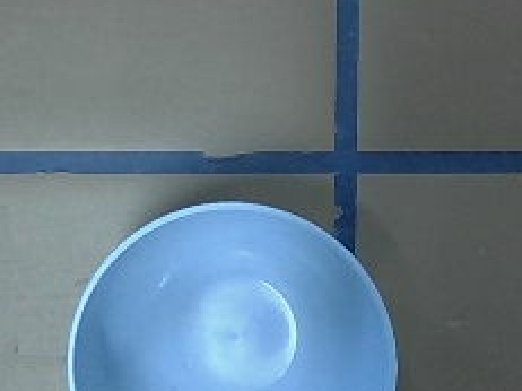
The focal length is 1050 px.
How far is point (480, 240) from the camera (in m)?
0.48
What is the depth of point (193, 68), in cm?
47.4
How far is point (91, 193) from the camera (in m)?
0.48
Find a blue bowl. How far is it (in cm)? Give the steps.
Pixel: (231, 344)
Edge pixels: (68, 365), (396, 365)
Apparent span = 396 - 68 = 328 px
True span ~ 14.1 cm
Distance from the camera = focal length * true span / apparent span = 1050 * 14.1 / 328 = 45.1 cm
